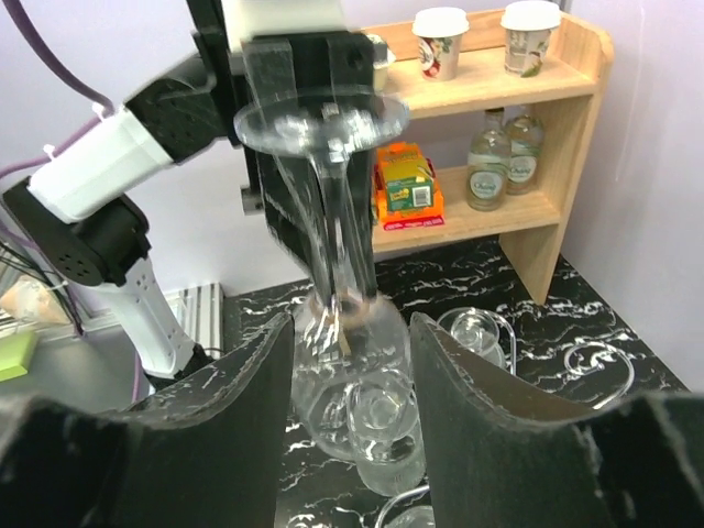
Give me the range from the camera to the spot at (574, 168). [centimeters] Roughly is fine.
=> About 64cm from the camera.
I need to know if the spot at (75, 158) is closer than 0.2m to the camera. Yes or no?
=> No.
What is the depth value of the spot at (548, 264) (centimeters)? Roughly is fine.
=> Roughly 77cm from the viewpoint.
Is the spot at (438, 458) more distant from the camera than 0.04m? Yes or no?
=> Yes.
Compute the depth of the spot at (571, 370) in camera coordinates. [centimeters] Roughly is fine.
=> Depth: 73cm.
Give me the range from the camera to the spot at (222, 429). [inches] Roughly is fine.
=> The camera is 3in from the spot at (222, 429).
